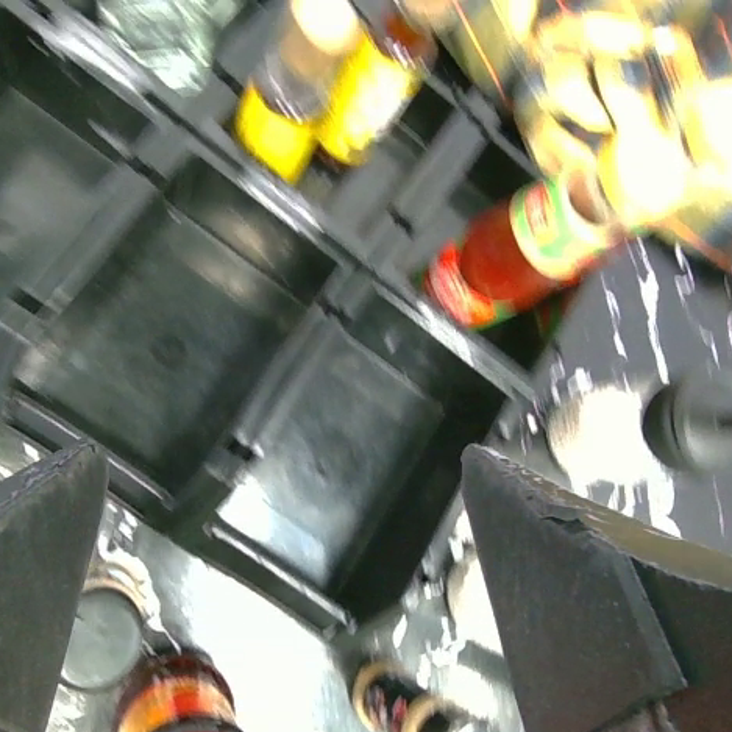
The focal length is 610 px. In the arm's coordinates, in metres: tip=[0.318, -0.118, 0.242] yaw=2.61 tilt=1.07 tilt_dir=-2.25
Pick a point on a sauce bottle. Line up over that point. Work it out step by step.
Sauce bottle: pixel (284, 100)
Going straight down, the gripper lands at: (208, 476)
Error right in the picture ≈ 0.024 m
Error up in the picture ≈ 0.176 m
Picture right, in the arm's axes = (cos(yaw), sin(yaw)) = (cos(2.61), sin(2.61)) = (-0.862, 0.507)
Picture up, in the arm's axes = (-sin(yaw), cos(yaw)) = (-0.507, -0.862)
Move = error right × picture right + error up × picture up = 0.024 × (-0.862, 0.507) + 0.176 × (-0.507, -0.862) = (-0.110, -0.140) m
New position = tip + move = (0.318, -0.118) + (-0.110, -0.140) = (0.208, -0.258) m
Length of the move = √((-0.110)² + (-0.140)²) = 0.178 m
Lined up to begin with (within 0.02 m)? 0.178 ≥ 0.02, so no
